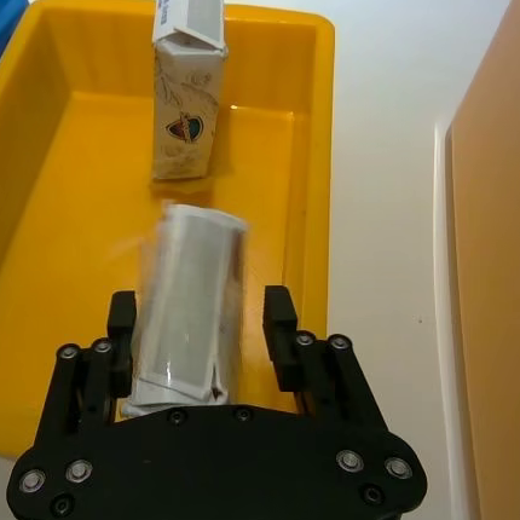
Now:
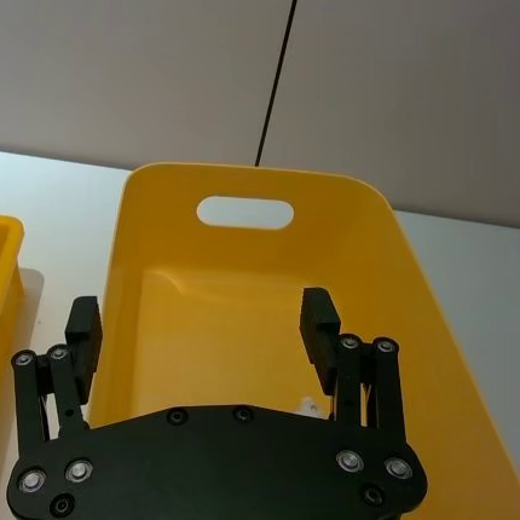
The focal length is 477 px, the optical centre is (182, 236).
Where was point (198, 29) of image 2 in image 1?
out of view
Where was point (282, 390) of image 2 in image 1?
out of view
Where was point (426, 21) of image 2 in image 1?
out of view
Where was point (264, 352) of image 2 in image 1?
out of view
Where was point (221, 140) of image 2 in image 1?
out of view
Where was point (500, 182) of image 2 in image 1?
out of view
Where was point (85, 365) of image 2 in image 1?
on the gripper
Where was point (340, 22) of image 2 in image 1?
out of view
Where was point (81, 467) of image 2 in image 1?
on the gripper
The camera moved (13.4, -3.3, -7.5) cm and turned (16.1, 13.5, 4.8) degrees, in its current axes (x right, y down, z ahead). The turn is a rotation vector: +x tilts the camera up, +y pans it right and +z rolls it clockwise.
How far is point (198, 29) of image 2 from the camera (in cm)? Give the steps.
In image 1: out of view, so can't triangulate
Depth by eye ≈ 44.0 cm
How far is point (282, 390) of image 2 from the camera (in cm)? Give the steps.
In image 1: out of view, so can't triangulate
Depth by eye ≈ 37.2 cm
